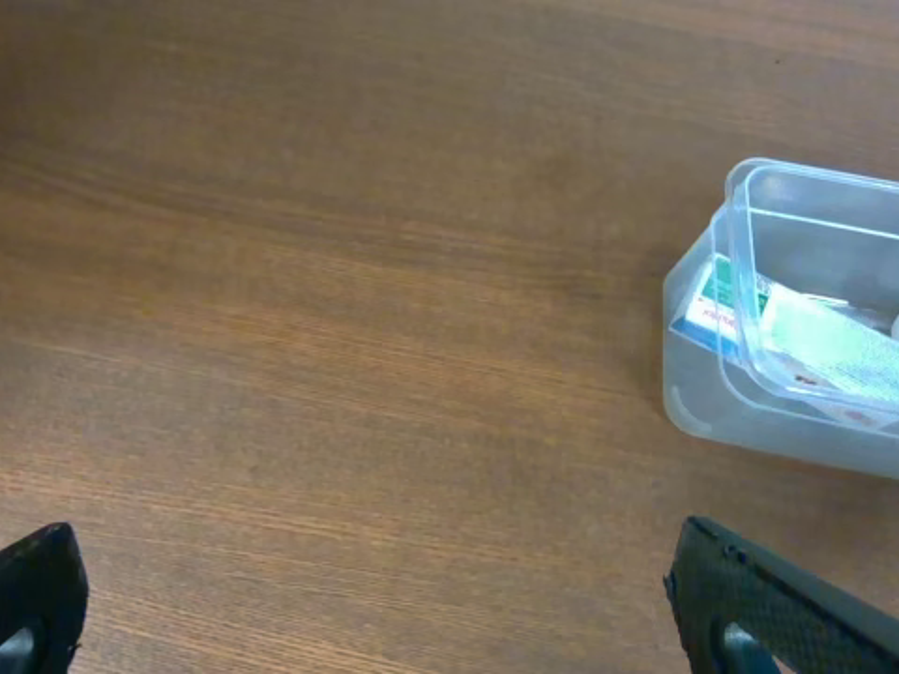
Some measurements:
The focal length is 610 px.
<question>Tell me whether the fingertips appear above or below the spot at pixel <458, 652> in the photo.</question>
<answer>In the photo, the fingertips are above the spot at pixel <458, 652>.</answer>
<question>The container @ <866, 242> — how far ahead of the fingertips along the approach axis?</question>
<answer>Roughly 26.5cm ahead of the tips.</answer>
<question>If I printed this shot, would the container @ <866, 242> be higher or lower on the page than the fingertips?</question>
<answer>In the shot, the container @ <866, 242> appears higher than the fingertips.</answer>
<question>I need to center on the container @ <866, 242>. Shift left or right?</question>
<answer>Right, no doubt.</answer>
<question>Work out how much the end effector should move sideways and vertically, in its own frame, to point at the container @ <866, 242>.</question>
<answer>Go 27.7cm to the right and 3.0cm down.</answer>
